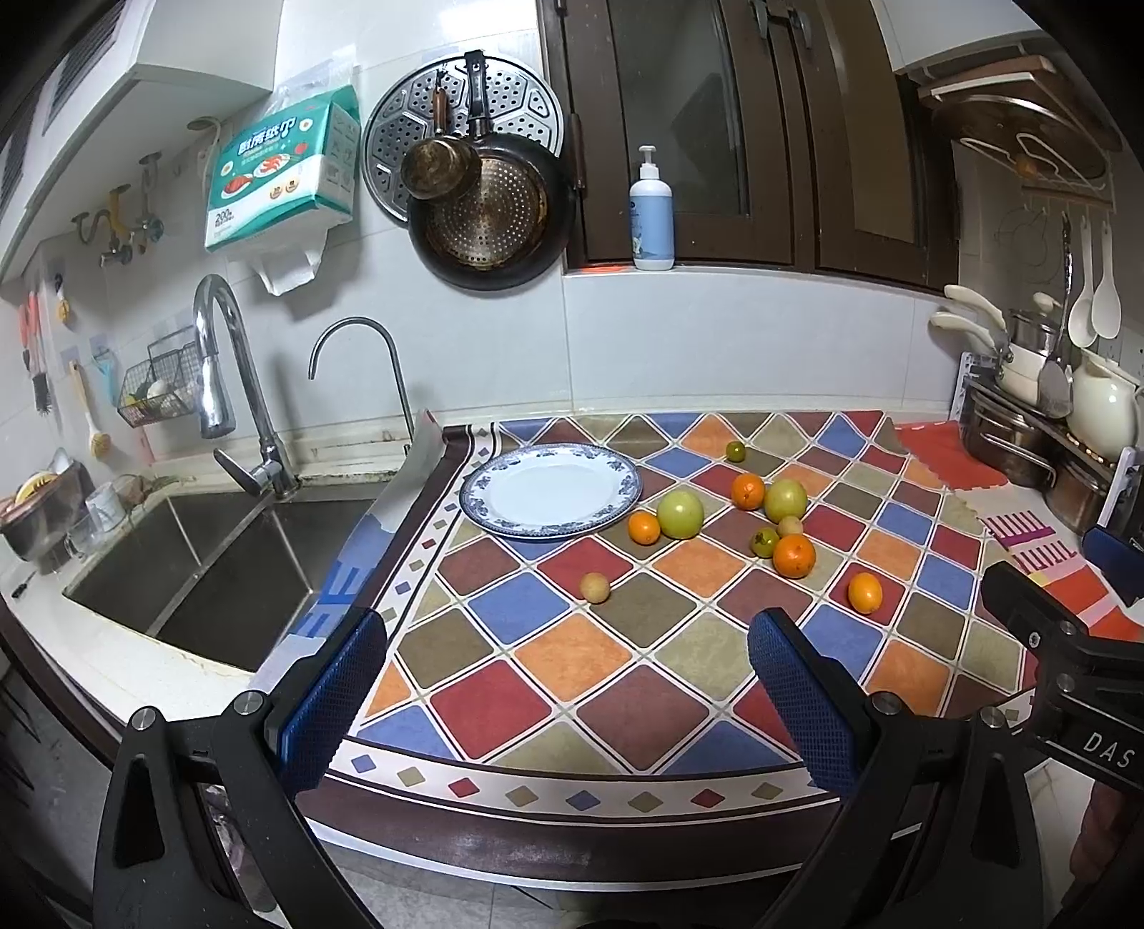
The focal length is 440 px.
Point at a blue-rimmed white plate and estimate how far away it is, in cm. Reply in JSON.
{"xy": [549, 490], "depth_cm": 53.7}
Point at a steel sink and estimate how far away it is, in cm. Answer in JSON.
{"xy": [208, 558], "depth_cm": 48.8}
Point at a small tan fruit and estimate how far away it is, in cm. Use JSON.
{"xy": [595, 588], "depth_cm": 36.0}
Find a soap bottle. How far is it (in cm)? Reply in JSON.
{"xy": [651, 215], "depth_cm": 50.6}
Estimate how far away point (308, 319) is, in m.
0.584
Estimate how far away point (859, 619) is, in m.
0.307
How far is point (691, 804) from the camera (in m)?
0.203
